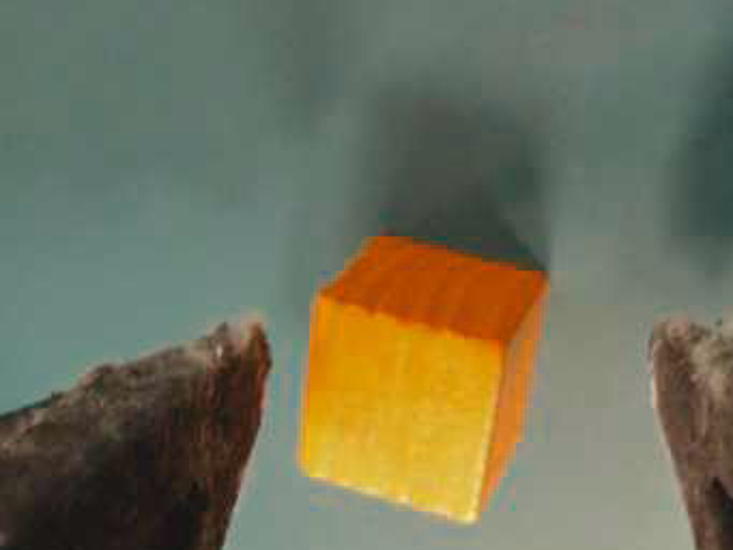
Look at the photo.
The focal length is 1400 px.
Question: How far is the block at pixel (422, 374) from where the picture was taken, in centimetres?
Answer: around 17.0 cm

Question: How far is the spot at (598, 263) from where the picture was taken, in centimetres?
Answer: around 18.4 cm

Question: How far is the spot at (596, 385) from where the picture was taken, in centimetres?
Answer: around 19.4 cm

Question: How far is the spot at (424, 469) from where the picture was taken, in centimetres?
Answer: around 17.5 cm

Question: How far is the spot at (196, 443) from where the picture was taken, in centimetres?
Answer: around 13.2 cm

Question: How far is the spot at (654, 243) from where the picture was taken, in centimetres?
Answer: around 18.0 cm

